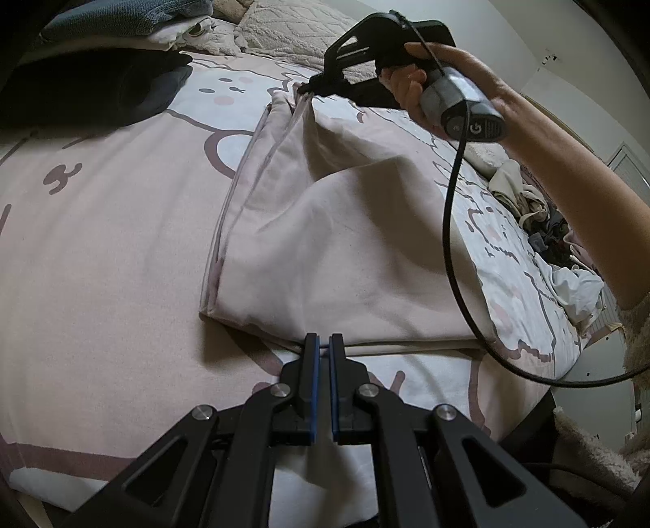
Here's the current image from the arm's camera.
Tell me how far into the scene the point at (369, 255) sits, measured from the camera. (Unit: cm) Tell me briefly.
Roughly 15.9 cm.
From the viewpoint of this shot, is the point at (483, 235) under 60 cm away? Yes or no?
Yes
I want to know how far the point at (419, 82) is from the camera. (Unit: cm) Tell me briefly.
Estimated at 12.6 cm.
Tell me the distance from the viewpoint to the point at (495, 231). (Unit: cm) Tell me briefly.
Roughly 39.9 cm.
